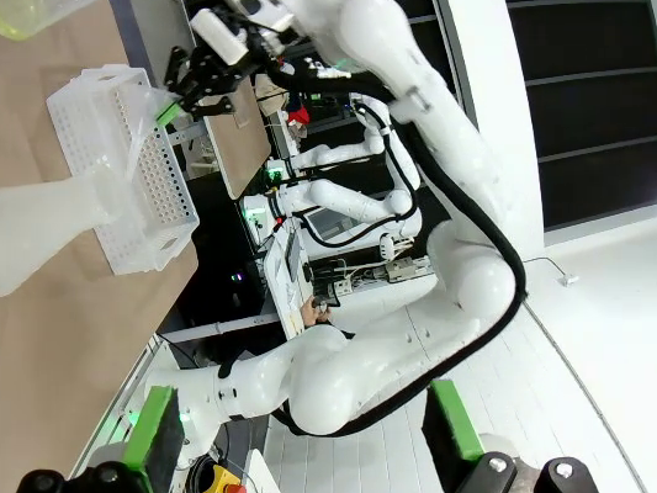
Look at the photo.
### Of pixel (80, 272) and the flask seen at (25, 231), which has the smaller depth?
That would be the flask seen at (25, 231).

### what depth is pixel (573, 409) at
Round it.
275 cm.

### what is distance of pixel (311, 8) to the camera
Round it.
52 cm.

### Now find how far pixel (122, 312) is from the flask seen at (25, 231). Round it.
Straight line: 29 cm.

